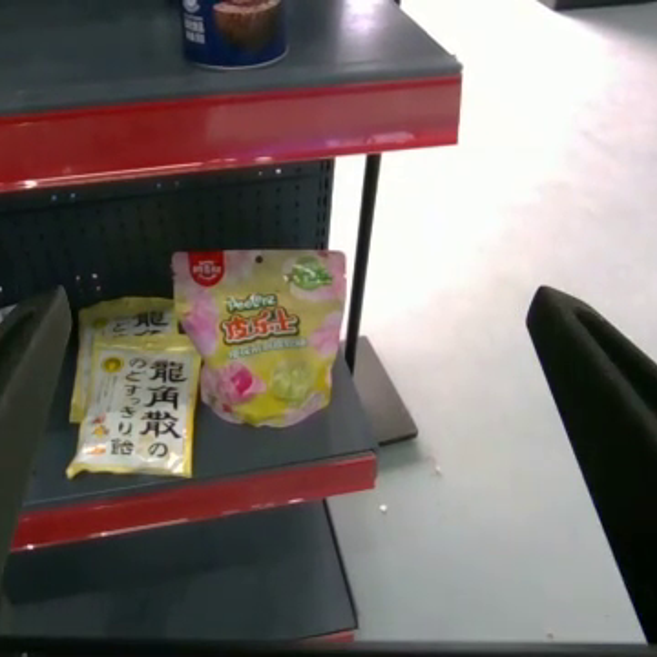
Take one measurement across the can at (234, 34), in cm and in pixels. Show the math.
True span ≈ 6.0 cm
Opposite edges: (183, 34), (285, 34)
Apparent span = 285 - 183 = 102 px
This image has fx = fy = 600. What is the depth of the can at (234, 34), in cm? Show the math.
Distance = focal length · true span / apparent span = 600 · 6.0 / 102 = 35.3 cm
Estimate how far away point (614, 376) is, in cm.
9.7
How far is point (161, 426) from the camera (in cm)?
65.5
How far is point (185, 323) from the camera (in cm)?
61.5
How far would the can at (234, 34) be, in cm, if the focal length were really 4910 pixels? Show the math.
Distance = focal length · true span / apparent span = 4910 · 6.0 / 102 = 288.8 cm
